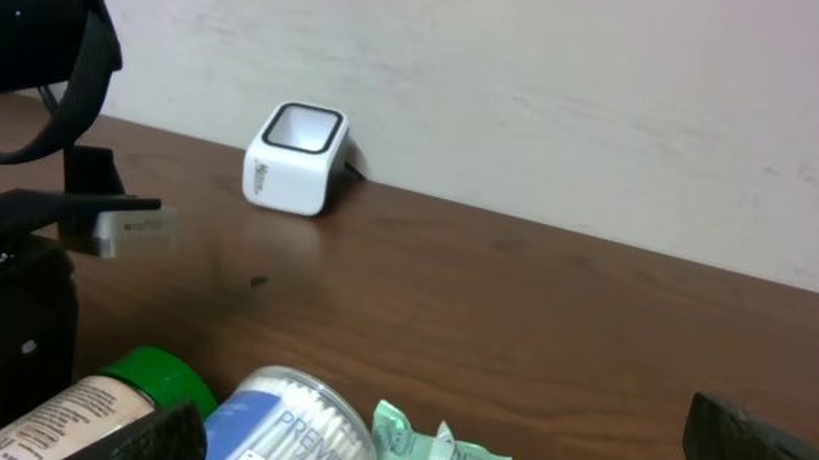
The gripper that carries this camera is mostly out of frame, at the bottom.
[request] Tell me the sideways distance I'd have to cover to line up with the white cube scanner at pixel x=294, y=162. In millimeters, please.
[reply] 147 mm left
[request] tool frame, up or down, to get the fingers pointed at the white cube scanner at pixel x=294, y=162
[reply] down
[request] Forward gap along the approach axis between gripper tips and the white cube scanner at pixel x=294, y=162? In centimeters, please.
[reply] 41.4 cm
